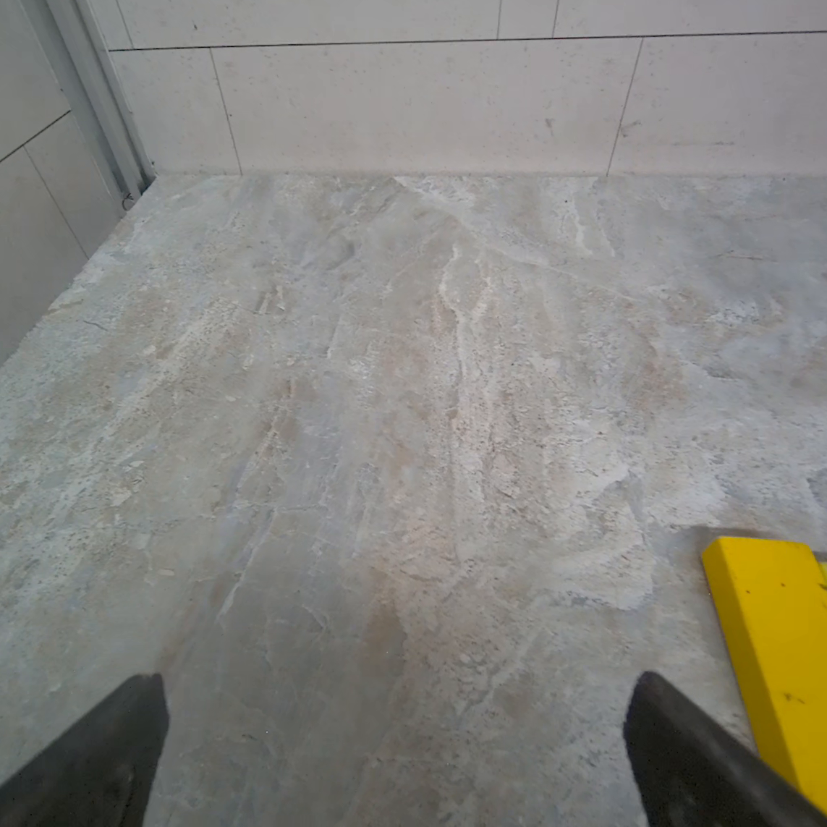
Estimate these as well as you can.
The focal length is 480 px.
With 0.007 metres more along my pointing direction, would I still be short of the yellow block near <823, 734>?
Yep
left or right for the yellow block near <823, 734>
Right
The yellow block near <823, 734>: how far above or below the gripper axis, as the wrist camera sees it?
Down by 0.045 metres
